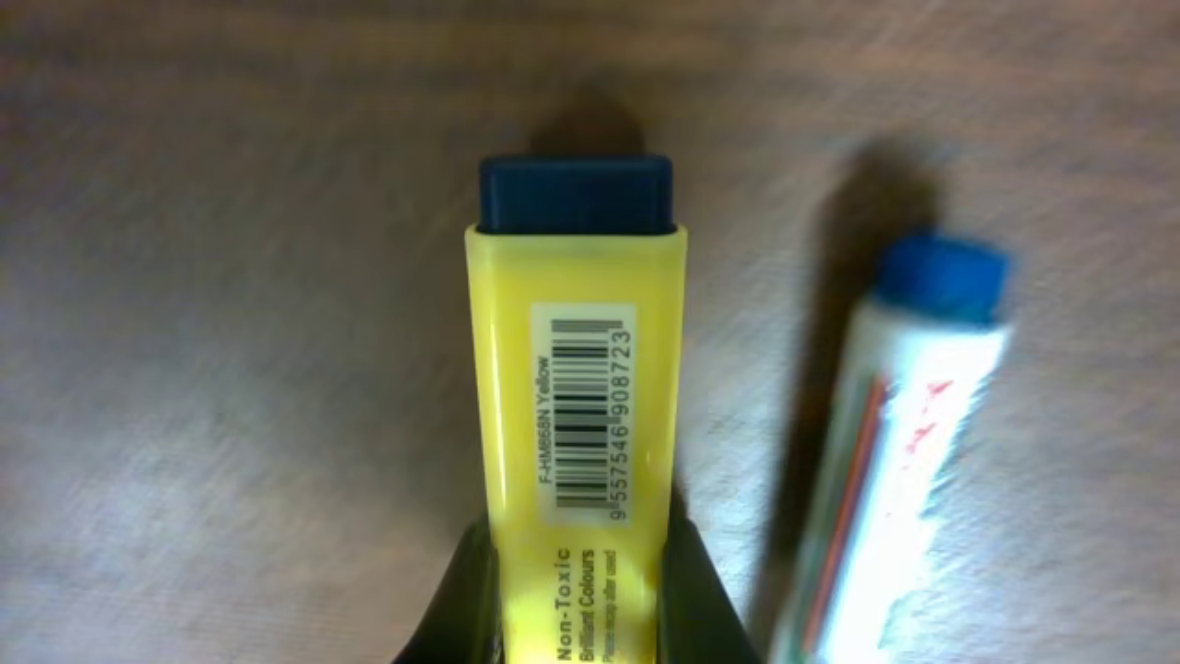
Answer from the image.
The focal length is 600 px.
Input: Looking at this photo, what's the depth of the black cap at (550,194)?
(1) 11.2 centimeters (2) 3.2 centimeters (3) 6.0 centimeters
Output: (3)
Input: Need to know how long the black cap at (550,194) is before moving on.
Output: 1.9 centimeters
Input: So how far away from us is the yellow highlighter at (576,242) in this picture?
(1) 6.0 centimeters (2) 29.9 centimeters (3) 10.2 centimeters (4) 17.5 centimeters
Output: (1)
